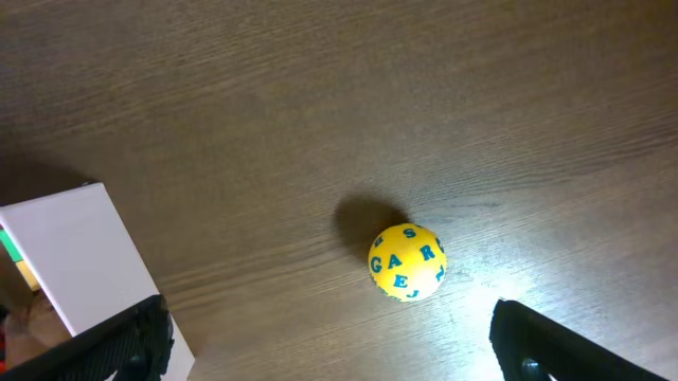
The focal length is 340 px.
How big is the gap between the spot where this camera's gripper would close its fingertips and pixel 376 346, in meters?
0.279

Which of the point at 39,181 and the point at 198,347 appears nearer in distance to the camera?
the point at 39,181

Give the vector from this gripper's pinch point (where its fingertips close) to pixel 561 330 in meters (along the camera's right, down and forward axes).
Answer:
(0.048, -0.005, -0.023)

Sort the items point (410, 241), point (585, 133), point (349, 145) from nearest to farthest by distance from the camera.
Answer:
point (410, 241)
point (349, 145)
point (585, 133)

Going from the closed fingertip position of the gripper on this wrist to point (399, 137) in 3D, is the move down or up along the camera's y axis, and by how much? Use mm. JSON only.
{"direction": "up", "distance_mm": 82}

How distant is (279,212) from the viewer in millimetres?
310

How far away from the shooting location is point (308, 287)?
32.5cm

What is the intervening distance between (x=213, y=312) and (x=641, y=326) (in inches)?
17.81

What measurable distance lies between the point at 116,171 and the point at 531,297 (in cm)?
41.4

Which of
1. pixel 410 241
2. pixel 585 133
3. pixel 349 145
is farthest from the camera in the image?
pixel 585 133

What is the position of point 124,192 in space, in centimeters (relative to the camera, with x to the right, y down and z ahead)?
(-18.2, 0.2, 29.4)

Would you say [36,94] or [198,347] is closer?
[36,94]

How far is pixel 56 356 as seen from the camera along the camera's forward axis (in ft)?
0.197

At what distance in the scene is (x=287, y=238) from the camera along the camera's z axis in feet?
1.034

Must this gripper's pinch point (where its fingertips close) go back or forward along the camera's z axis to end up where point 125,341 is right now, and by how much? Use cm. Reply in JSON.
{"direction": "back", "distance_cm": 2.1}

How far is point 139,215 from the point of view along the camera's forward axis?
298 mm

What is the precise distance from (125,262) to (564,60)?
0.425 metres

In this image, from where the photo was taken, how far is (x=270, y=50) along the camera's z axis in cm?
28.8

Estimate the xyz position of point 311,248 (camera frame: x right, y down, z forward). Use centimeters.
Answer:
(-2.2, 5.5, 31.9)

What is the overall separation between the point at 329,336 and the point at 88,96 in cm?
30.0

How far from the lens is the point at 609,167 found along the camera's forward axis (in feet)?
1.110

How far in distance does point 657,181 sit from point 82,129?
0.543m

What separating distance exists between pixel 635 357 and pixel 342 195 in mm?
378

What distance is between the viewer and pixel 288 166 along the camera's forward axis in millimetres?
305

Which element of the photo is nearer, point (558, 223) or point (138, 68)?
point (138, 68)

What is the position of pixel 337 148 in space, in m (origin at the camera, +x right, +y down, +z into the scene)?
(0.001, -0.036, 0.307)

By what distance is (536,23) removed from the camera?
1.011ft
